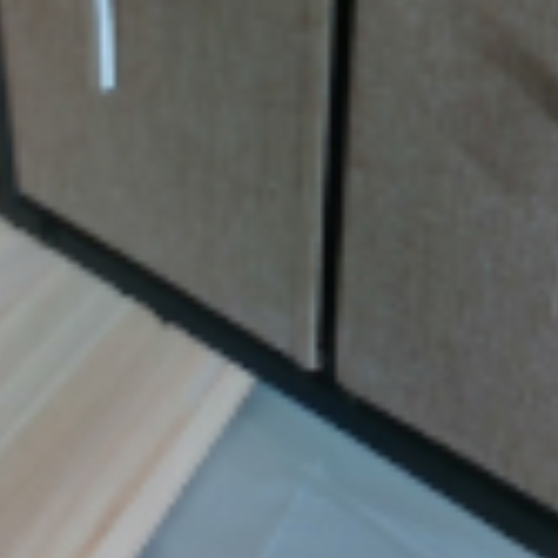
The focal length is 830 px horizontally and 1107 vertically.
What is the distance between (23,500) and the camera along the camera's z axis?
59.5 cm

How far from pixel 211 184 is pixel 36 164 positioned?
11.9 centimetres

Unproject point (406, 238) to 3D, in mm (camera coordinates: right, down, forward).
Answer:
(52, -12, 335)

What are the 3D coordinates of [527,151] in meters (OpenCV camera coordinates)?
(0.088, -0.034, 0.295)

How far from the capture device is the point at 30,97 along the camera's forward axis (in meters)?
0.432

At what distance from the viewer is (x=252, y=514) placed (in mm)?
754

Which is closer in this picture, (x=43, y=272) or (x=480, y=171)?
(x=480, y=171)

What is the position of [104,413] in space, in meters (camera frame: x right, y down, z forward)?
(-0.135, 0.078, 0.650)

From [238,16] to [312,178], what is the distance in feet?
0.193

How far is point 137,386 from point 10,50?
29.4 cm

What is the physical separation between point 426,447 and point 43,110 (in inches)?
9.07

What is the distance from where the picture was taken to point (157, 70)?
37.4 centimetres

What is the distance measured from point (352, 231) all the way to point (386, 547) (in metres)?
0.413

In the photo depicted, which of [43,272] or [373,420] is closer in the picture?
[373,420]

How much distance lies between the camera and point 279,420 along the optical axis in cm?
80.7

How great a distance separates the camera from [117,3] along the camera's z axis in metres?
0.373

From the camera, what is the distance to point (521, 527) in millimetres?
349

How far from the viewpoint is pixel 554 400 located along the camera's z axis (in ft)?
1.057

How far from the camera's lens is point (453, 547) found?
27.85 inches

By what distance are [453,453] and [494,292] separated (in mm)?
65

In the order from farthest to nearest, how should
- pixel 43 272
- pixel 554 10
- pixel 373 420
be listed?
pixel 43 272
pixel 373 420
pixel 554 10

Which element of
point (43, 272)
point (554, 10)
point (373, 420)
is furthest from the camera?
point (43, 272)

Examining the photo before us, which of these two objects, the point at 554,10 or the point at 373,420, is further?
the point at 373,420
